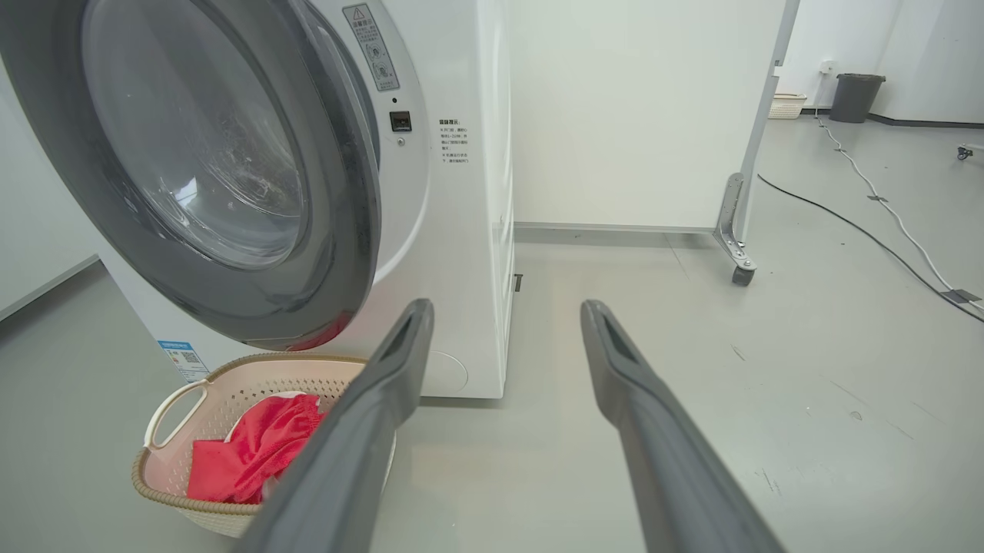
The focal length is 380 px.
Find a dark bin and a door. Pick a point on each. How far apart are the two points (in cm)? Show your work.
Dark bin: pixel (854, 95), depth ≈ 238.5 cm
Door: pixel (337, 230), depth ≈ 31.9 cm
Gap in the image plane ≈ 292.2 cm
Depth gap = 238.5 - 31.9 = 206.6 cm
Distance = sqrt(gap in the image plane^2 + depth gap^2) = sqrt(292.2^2 + 206.6^2) = 357.9 cm
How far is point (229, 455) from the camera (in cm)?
43.5
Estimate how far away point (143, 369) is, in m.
0.763
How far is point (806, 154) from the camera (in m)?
1.841
